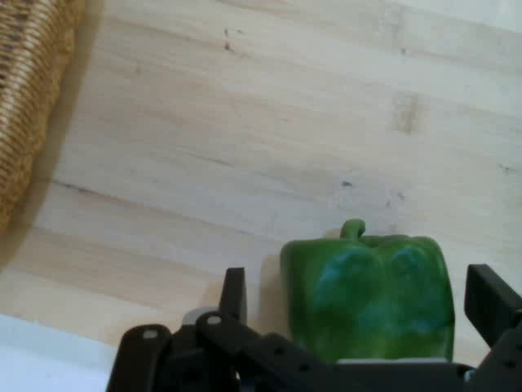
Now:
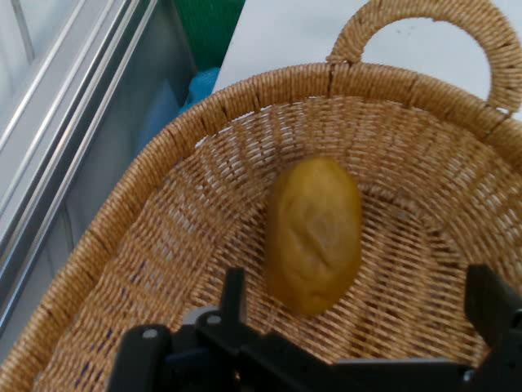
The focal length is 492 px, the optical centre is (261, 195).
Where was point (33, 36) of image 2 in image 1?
out of view
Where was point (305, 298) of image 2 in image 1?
out of view
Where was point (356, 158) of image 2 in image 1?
out of view
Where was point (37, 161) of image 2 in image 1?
out of view
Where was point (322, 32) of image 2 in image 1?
out of view
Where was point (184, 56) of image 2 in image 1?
out of view
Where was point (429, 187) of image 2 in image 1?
out of view
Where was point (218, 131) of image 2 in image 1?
out of view
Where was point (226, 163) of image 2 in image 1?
out of view
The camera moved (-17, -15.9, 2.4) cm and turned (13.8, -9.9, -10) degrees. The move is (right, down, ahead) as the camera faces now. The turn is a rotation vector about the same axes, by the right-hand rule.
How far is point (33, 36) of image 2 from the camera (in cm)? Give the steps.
Match in image 1: out of view, so can't triangulate
Depth ≈ 47.0 cm
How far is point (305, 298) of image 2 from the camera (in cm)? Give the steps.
Match in image 1: out of view, so can't triangulate
Depth ≈ 26.5 cm
